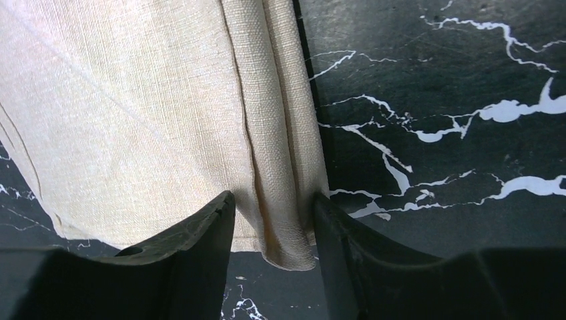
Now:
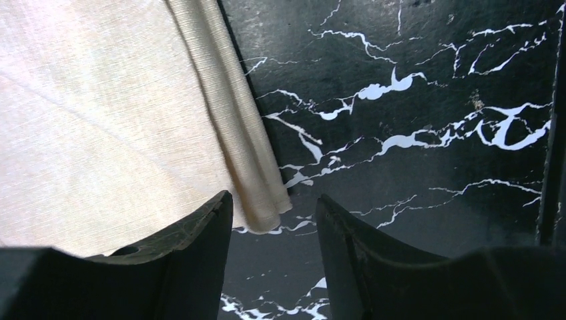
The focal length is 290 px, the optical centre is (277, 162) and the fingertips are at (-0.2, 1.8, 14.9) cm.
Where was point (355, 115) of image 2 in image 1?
[469, 141]
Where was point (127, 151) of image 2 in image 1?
[165, 146]
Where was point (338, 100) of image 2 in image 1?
[447, 117]
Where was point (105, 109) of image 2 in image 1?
[140, 101]
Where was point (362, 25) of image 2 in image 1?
[510, 11]
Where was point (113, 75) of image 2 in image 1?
[151, 64]
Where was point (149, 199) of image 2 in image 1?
[183, 199]
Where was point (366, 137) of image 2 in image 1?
[480, 172]
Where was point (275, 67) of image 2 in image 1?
[364, 66]
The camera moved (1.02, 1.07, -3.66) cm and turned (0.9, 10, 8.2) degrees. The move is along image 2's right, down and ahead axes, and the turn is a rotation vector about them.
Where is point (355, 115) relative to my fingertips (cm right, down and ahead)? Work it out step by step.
Match in image 1: (469, 141)
Lens distortion: small
Corrected for the turn = (469, 141) rotated by (-0.9, -10, -8.2) degrees = (399, 126)
Shift in x = 399 − 355 = 44 px
Pixels from centre = 399 − 277 = 122 px
Depth = (focal length × move right − pixels from centre × move ahead) ÷ shift = (290 × 1.02 − 122 × (-3.66)) ÷ 44 = (295.8 − (-446.52)) ÷ 44 = 742.32 ÷ 44 = 16.9 cm
Right of the camera = (x − centre x) × depth ÷ focal length = (355 − 277) × 16.9 ÷ 290 = 4.5 cm
Down from the camera = (y − centre y) × depth ÷ focal length = (115 − 162) × 16.9 ÷ 290 = -2.7 cm
From the fingertips = (right, down, depth) − fingertips = (4.5, -2.7, 16.9) − (-0.2, 1.8, 14.9) = (4.7, -4.5, 2.0) cm
Between the fingers? no
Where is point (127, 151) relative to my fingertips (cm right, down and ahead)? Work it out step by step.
Match in image 1: (165, 146)
Lens distortion: too large to triangulate
Estimated depth ≈ 18.5 cm
Right of the camera = (x − centre x) × depth ÷ focal length = (127 − 277) × 18.5 ÷ 290 = -9.6 cm
Down from the camera = (y − centre y) × depth ÷ focal length = (151 − 162) × 18.5 ÷ 290 = -0.7 cm
From the fingertips = (right, down, depth) − fingertips = (-9.6, -0.7, 18.5) − (-0.2, 1.8, 14.9) = (-9.4, -2.5, 3.6) cm
Between the fingers? no
